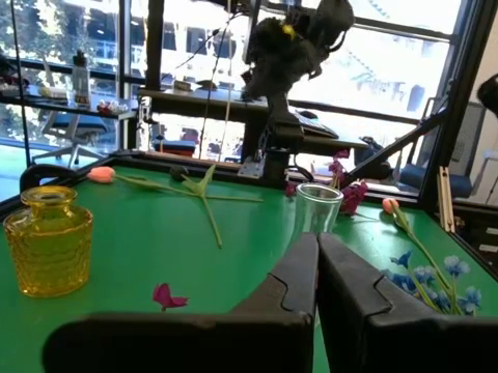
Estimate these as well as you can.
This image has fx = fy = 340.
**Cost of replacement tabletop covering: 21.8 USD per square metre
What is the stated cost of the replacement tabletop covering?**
21.8 USD per square metre

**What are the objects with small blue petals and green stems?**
Blue flowers

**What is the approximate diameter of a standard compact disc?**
A standard compact disc is approximately 12 centimetres in diameter.

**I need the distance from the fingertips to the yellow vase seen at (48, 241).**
Approximately 305 mm.

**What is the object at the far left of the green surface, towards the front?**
A yellow glass vase

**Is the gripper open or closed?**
Closed

